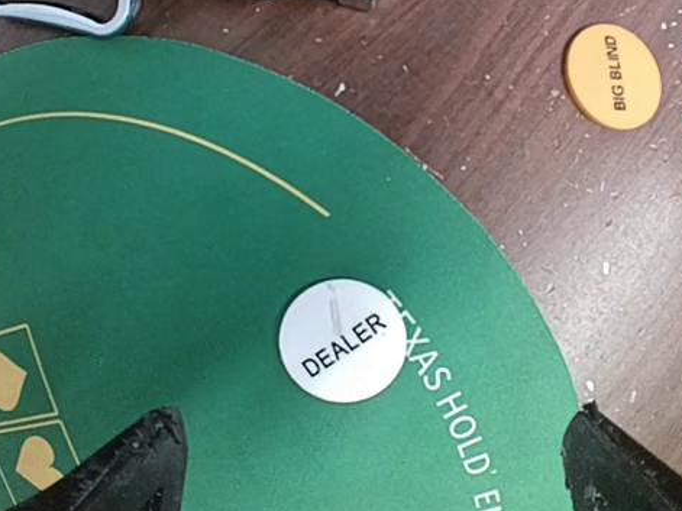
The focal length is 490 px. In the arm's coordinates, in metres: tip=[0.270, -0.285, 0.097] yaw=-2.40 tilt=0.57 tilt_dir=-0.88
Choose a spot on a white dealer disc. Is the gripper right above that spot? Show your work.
White dealer disc: pixel (342, 330)
Where the gripper would land: (370, 363)
Offset right in the image ≈ -0.010 m
Offset up in the image ≈ 0.012 m
Image right, in the arm's axes = (cos(yaw), sin(yaw)) = (cos(-2.40), sin(-2.40)) = (-0.737, -0.675)
Image up, in the arm's axes = (-sin(yaw), cos(yaw)) = (0.675, -0.737)
Move = offset right × image right + offset up × image up = -0.010 × (-0.737, -0.675) + 0.012 × (0.675, -0.737) = (0.015, -0.002) m
Goal = tip + move = (0.270, -0.285) + (0.015, -0.002) = (0.285, -0.287) m
Distance to move = √(0.015² + (-0.002)²) = 0.015 m
Lined up (within 0.02 m)? 0.015 < 0.02, so yes
